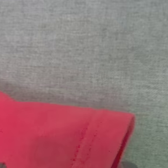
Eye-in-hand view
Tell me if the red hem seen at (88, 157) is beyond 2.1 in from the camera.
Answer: yes
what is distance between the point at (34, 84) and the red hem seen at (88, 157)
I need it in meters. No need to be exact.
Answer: ~0.06 m
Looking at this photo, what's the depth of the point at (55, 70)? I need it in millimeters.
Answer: ~162 mm
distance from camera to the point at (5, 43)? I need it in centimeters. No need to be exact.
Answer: ~17 cm
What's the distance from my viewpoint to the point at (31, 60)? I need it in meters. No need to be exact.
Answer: ~0.16 m
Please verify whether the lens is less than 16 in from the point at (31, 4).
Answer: yes
